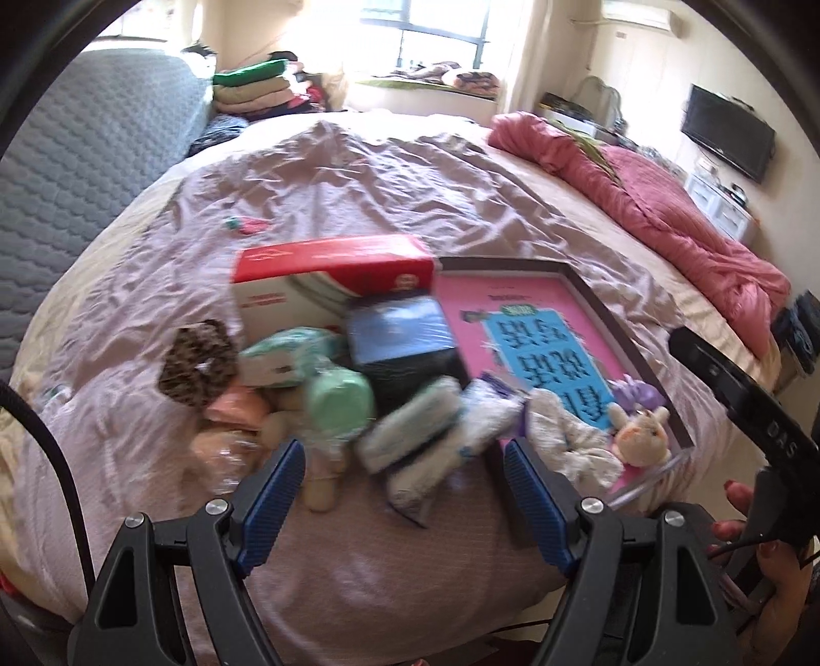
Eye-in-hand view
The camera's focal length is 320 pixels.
real length of the wrapped white pack at (410,435) in millimetres?
Judging from the image, the wrapped white pack at (410,435) is about 81 mm long.

how wide the wrapped white pack at (410,435) is in millimetres?
A grasp on the wrapped white pack at (410,435) requires a jaw opening of about 28 mm.

Tell me how far into the scene the leopard scrunchie at (197,361) sits, measured from the camera. Use millimetres.
The estimated depth of the leopard scrunchie at (197,361) from the camera is 192 mm.

Do you think the bunny at (643,435) or the green roll at (341,397) is closer to the camera?
Weighing the bunny at (643,435) against the green roll at (341,397) for camera distance, the nearer is the green roll.

Do you think the wrapped white pack at (410,435) or the dark box at (405,343) is closer to the camera?
In the depth comparison of the wrapped white pack at (410,435) and the dark box at (405,343), the closer one is the wrapped white pack.

